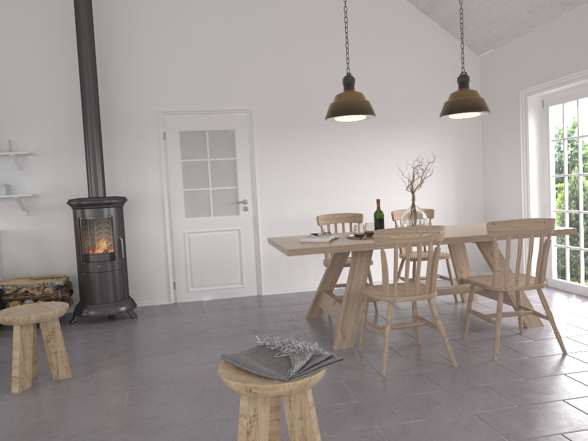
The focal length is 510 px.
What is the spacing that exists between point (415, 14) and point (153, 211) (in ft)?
12.2

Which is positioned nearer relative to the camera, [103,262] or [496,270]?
[496,270]

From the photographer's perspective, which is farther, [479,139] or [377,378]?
[479,139]

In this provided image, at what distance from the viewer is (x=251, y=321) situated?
4567mm

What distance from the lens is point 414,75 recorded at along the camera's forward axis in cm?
593

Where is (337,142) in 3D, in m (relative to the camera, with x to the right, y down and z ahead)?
(0.49, -0.89, 5.79)

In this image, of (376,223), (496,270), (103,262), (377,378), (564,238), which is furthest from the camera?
(564,238)

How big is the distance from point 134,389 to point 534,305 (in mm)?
3530

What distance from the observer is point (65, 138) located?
206 inches

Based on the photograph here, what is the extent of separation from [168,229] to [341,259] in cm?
208

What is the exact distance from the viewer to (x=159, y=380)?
10.6 feet

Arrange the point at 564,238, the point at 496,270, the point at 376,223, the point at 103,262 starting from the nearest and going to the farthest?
1. the point at 496,270
2. the point at 376,223
3. the point at 103,262
4. the point at 564,238

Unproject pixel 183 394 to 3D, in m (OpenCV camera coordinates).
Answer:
(-0.65, 1.02, 2.98)

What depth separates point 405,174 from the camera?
5.97 meters

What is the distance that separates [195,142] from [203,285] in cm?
156

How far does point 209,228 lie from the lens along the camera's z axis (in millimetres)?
5571

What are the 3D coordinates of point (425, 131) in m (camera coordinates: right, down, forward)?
(1.55, -1.04, 5.99)

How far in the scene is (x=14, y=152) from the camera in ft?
16.1

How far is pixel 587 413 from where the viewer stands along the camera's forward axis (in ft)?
8.14

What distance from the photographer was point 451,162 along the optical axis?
6.07 meters

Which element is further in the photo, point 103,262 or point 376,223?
point 103,262

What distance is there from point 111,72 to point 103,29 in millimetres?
442

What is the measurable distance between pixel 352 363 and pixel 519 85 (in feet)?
12.1
